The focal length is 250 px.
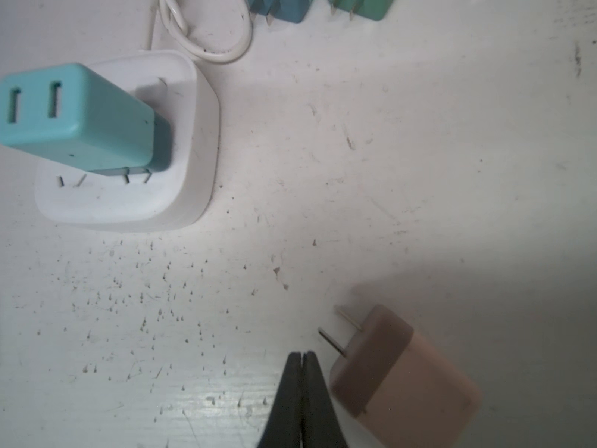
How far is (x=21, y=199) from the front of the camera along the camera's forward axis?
0.18 m

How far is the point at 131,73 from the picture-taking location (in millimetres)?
147

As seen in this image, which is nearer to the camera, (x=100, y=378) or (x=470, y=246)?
(x=470, y=246)

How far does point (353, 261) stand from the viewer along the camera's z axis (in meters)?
0.13

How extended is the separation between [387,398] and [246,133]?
0.15 m

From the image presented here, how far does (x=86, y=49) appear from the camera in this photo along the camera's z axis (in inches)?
7.94

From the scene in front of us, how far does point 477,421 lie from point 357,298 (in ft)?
0.23

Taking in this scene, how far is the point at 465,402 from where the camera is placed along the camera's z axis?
0.09m

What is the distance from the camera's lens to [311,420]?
0.06 metres

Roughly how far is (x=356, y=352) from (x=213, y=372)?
0.08m

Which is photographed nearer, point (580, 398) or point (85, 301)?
point (580, 398)

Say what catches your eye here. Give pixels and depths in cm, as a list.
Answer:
- pink plug (402, 372): 9.8 cm
- white socket cube (185, 155): 13.0 cm
- teal plug (73, 116): 8.6 cm

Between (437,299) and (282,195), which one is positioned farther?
(282,195)

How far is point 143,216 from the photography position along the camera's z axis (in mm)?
129

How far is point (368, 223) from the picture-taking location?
13.6 centimetres

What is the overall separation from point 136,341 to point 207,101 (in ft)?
0.45

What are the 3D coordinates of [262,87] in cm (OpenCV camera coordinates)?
(-2.4, -8.4, 16.4)

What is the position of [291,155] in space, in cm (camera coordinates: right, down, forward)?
(-0.4, -3.9, 15.1)
